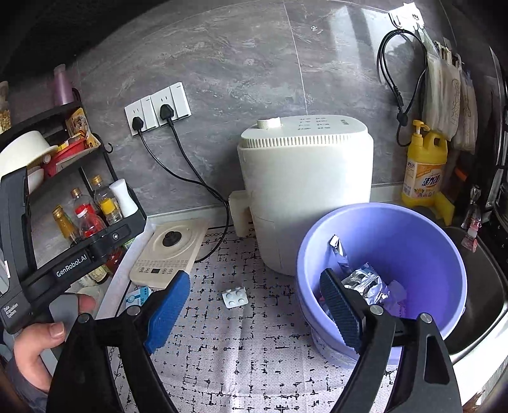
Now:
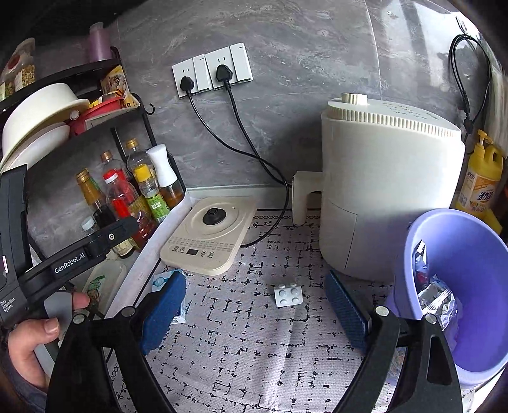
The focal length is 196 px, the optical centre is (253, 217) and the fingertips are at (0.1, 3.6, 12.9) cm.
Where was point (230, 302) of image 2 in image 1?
[189, 309]
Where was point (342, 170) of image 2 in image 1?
[255, 188]
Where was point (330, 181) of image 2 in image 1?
[251, 198]
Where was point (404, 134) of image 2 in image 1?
[304, 149]
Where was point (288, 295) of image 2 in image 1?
[234, 297]
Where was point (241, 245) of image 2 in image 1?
[195, 261]
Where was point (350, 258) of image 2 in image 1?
[282, 260]
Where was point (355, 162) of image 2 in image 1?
[266, 180]
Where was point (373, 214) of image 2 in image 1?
[287, 220]
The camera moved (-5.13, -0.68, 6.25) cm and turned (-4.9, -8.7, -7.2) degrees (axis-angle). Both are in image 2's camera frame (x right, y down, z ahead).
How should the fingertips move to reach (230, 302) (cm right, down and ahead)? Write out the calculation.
Same point in image 1: (189, 309)
Lens distortion: too large to triangulate
Depth: about 30.2 cm
Right of the camera: about -3.9 cm
Down from the camera: about 14.0 cm
From the fingertips = (right, down, depth) - fingertips = (-3.9, 14.0, 30.2) - (0.1, 3.6, 12.9) = (-4.0, 10.4, 17.3) cm
Between the fingers? no
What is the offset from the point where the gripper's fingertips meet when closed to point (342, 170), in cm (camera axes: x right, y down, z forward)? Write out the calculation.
Same point in image 1: (255, 188)
Lens distortion: too large to triangulate
Depth: about 20.1 cm
Right of the camera: about 10.1 cm
Down from the camera: about -5.4 cm
From the fingertips = (right, down, depth) - fingertips = (10.1, -5.4, 20.1) - (0.1, 3.6, 12.9) = (10.0, -9.0, 7.2) cm
Between the fingers? no
